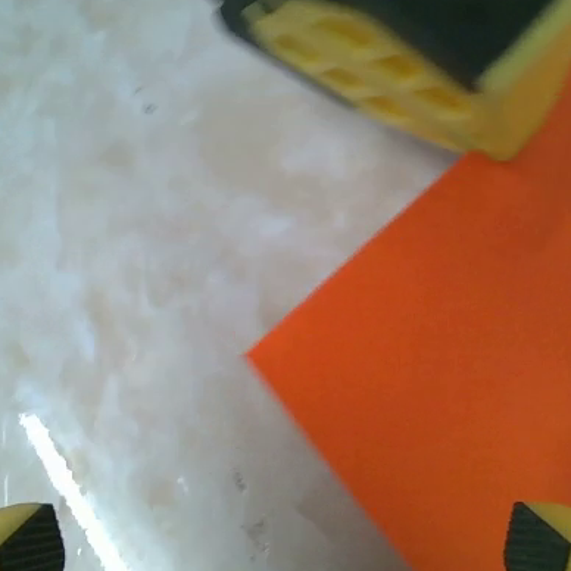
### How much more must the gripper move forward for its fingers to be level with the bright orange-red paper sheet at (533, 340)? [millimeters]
About 76 mm, forward only.

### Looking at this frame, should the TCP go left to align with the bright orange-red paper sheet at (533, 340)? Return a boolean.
false

